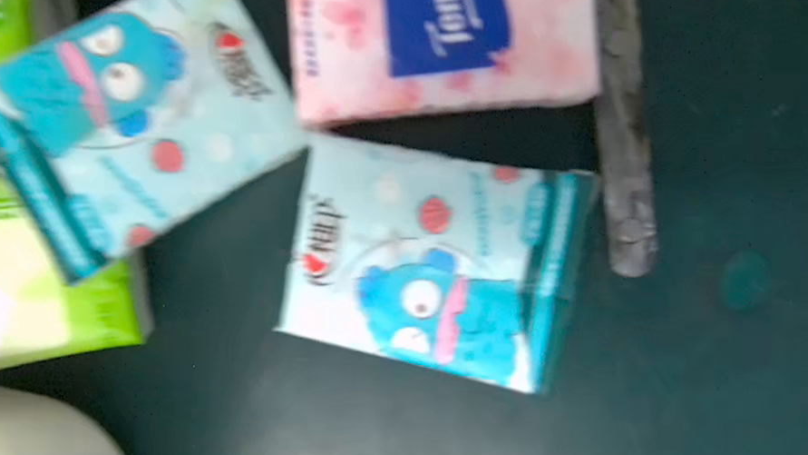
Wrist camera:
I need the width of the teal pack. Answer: approximately 6.9 centimetres
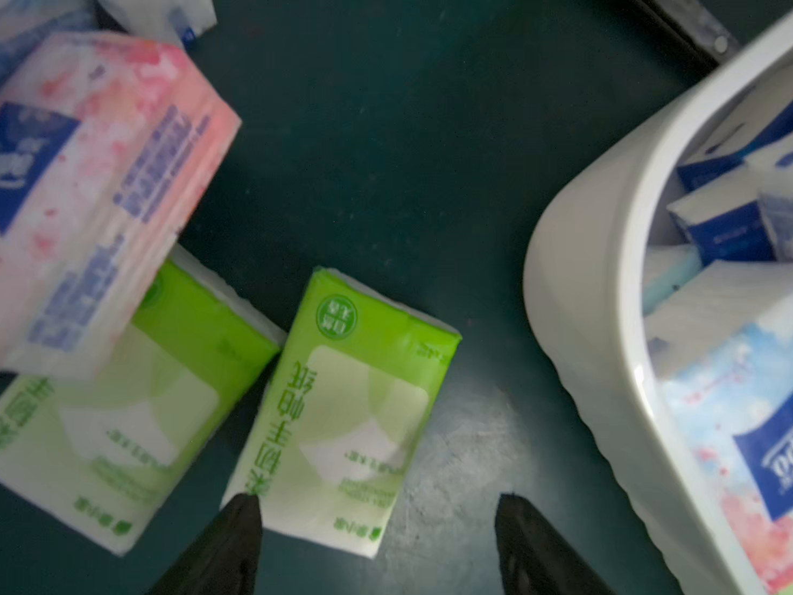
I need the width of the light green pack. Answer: approximately 5.0 centimetres
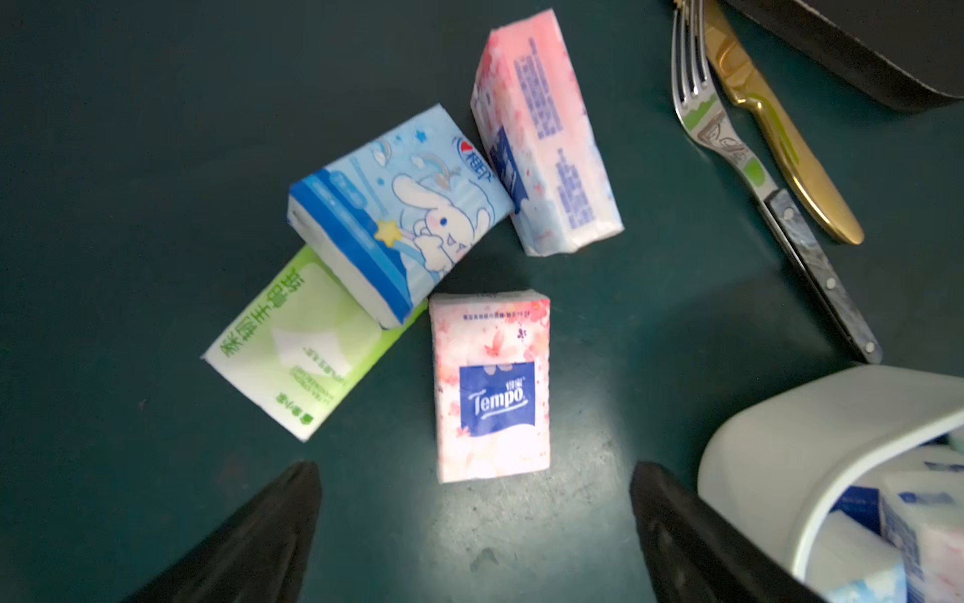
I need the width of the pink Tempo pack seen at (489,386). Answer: approximately 4.3 centimetres
